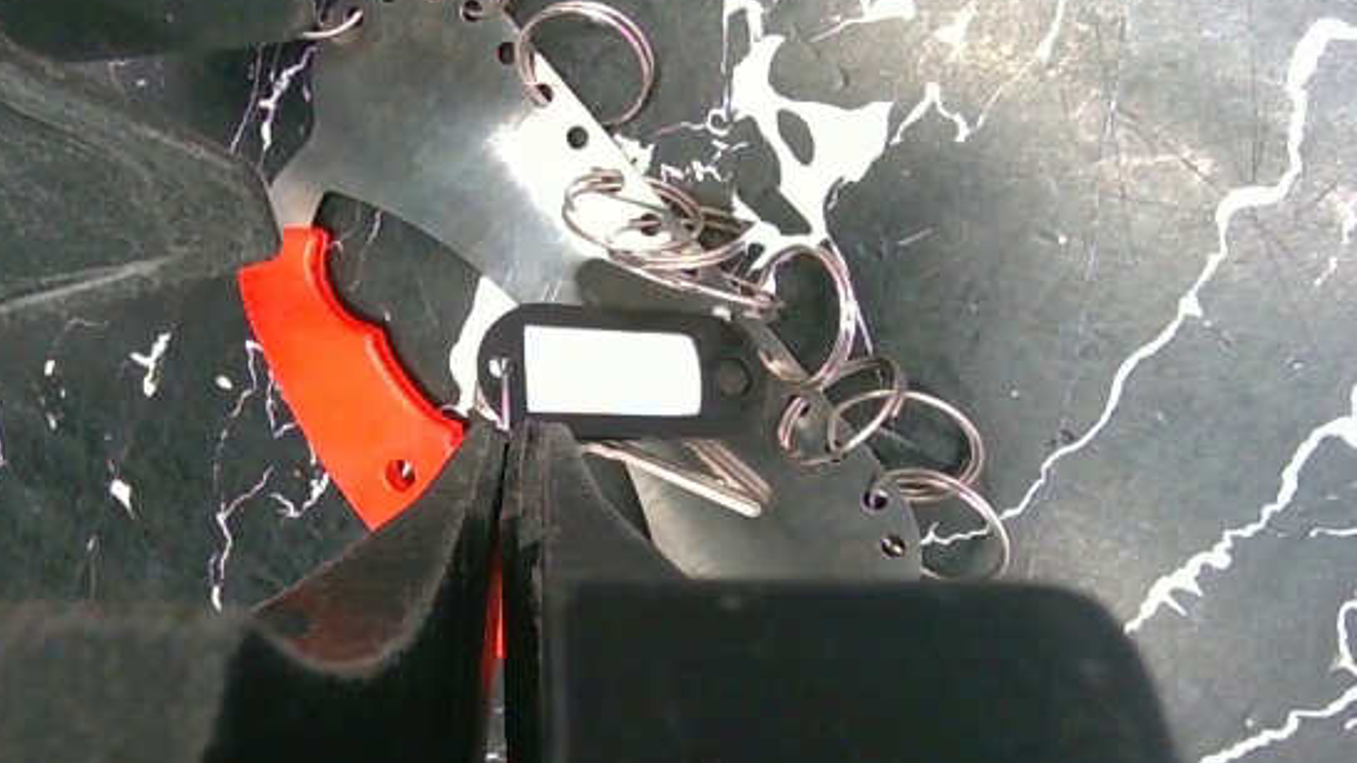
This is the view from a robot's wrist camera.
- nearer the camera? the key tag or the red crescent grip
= key tag
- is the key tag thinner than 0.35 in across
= no
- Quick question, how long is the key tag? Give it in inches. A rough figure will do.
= 2
